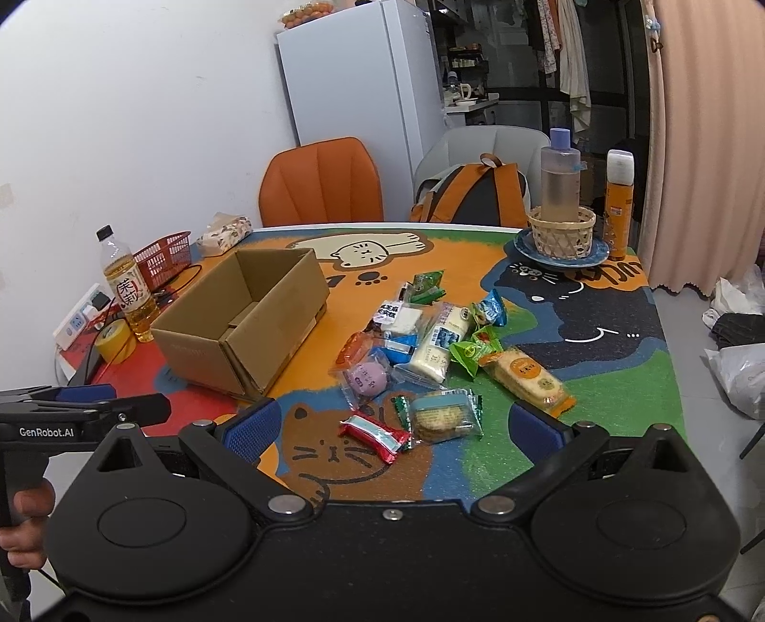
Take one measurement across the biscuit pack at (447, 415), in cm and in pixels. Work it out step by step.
Actual size ≈ 7.9 cm
Edges: (401, 422), (482, 410)
Size in pixels = √((482 - 401)² + (422 - 410)²) = 82 px
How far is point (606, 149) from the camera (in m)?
2.58
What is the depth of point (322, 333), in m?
0.49
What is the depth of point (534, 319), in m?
0.44
